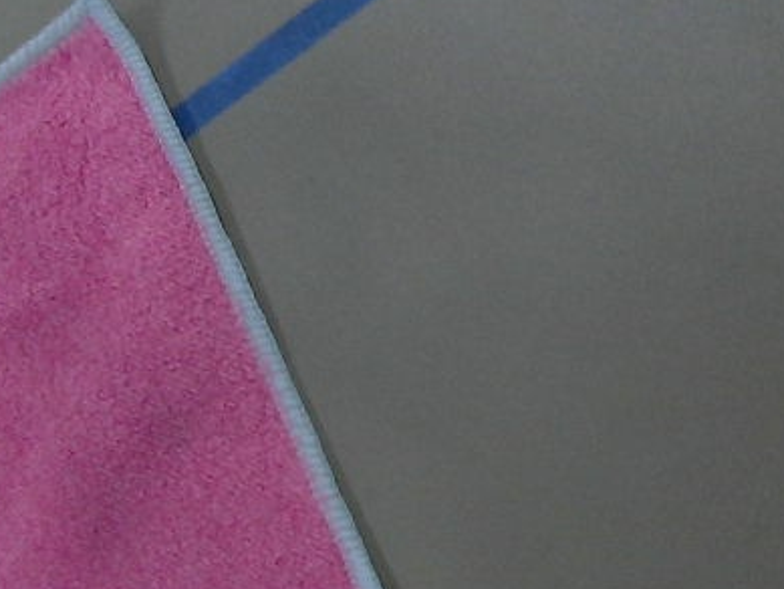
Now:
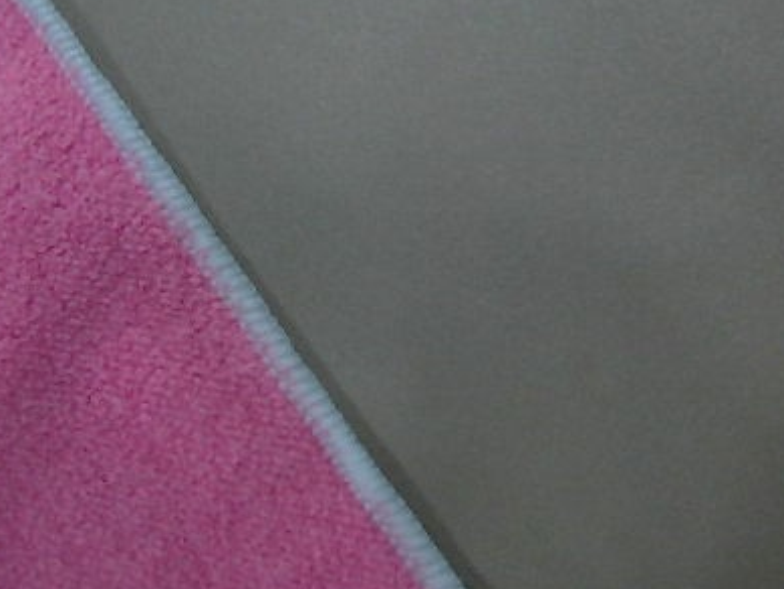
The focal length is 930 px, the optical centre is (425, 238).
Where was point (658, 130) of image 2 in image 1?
[634, 384]
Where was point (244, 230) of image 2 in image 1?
[313, 381]
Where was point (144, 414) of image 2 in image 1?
[215, 503]
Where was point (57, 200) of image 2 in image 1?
[176, 327]
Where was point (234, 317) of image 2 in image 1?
[294, 447]
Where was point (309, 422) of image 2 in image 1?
[337, 540]
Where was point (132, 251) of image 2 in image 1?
[226, 379]
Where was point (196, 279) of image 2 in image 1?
[270, 411]
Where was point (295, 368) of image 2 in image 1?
[333, 497]
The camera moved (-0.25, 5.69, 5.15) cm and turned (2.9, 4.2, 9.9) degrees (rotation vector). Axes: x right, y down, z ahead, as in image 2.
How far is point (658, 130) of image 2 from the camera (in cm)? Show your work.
Match in image 1: (634, 384)
Lens distortion: small
Corrected for the turn = (634, 384) rotated by (-2.9, -4.2, -9.9) degrees = (591, 398)
Shift in y = 398 - 130 = 268 px
Pixels from centre = 398 - 238 = 160 px
Depth = (focal length · move down - pixels from centre · move ahead) / shift = (930 · 5.69 - 160 · 5.15) / 268 = (5291.7 - 824) / 268 = 4467.7 / 268 = 16.7 cm
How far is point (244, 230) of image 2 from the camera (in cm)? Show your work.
Match in image 1: (313, 381)
Lens distortion: small
Corrected for the turn = (313, 381) rotated by (-2.9, -4.2, -9.9) degrees = (273, 455)
Shift in y = 455 - 230 = 225 px
Pixels from centre = 455 - 238 = 217 px
Depth = (focal length · move down - pixels from centre · move ahead) / shift = (930 · 5.69 - 217 · 5.15) / 225 = (5291.7 - 1117.55) / 225 = 4174.15 / 225 = 18.6 cm
